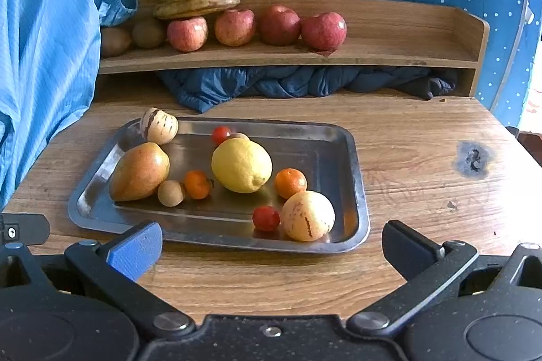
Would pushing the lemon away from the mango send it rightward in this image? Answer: yes
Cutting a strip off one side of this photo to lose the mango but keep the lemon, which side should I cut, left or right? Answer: left
